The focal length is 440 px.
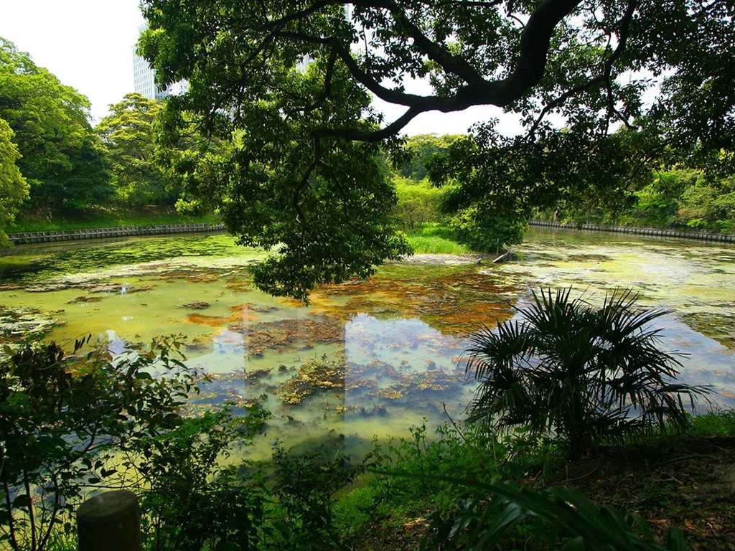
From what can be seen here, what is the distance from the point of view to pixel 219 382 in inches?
253

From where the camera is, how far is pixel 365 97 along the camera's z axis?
600cm

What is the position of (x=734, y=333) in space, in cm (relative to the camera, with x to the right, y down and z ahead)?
(715, 113, 893)

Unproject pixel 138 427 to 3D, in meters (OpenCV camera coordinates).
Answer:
(-2.80, 1.86, 5.23)

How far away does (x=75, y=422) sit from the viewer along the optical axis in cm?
194

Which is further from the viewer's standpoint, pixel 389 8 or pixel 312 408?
pixel 312 408

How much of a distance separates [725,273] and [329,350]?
15121 millimetres

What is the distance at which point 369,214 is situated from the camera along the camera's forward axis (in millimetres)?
6422

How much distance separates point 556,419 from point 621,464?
1.55 feet

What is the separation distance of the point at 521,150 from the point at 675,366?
462 centimetres

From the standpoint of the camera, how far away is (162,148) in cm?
581

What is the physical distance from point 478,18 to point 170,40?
3.75 meters

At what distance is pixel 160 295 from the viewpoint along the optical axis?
1168 centimetres

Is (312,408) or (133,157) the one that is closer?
(312,408)

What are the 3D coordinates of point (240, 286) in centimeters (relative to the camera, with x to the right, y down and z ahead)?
(-382, 33, 1292)

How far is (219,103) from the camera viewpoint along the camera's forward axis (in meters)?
5.56

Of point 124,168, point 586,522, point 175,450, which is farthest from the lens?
point 124,168

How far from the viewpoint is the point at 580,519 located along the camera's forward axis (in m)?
0.84

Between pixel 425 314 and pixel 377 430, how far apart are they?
17.2 feet

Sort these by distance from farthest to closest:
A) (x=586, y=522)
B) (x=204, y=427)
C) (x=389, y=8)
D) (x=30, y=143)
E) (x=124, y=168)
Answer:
(x=124, y=168) → (x=30, y=143) → (x=389, y=8) → (x=204, y=427) → (x=586, y=522)

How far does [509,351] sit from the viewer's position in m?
3.26

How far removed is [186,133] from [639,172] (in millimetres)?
6419
